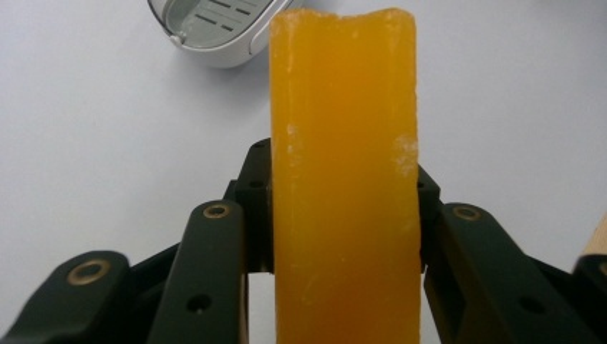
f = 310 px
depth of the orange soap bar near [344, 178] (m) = 0.07
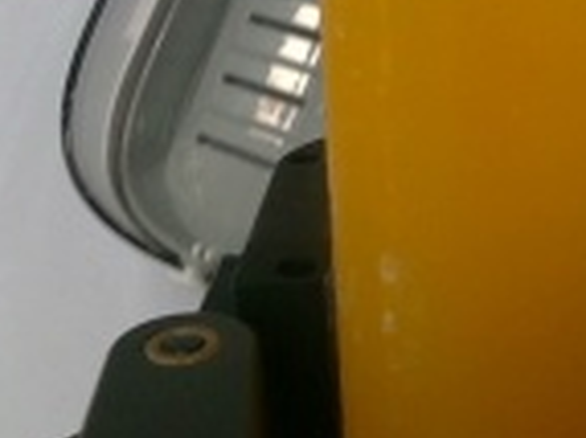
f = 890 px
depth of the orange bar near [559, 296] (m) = 0.07
